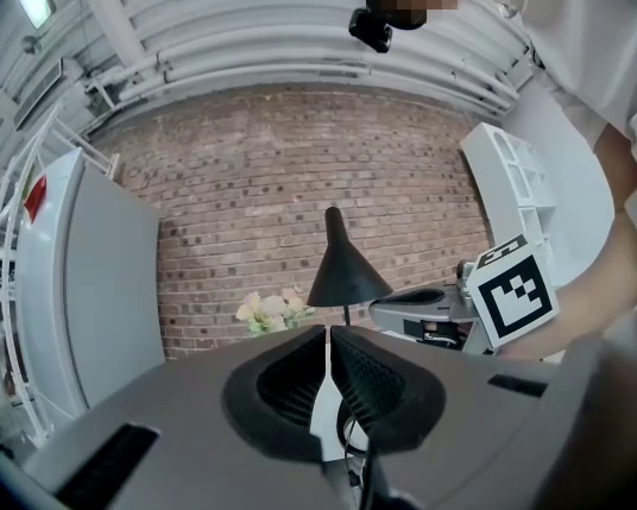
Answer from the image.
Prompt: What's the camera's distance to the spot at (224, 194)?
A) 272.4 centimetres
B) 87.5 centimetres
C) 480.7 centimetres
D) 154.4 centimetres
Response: B) 87.5 centimetres

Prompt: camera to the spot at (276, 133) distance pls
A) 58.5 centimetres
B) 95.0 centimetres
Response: B) 95.0 centimetres

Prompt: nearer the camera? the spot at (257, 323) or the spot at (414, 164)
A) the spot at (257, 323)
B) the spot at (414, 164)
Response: A) the spot at (257, 323)

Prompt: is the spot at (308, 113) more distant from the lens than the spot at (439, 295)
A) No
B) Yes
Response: B) Yes

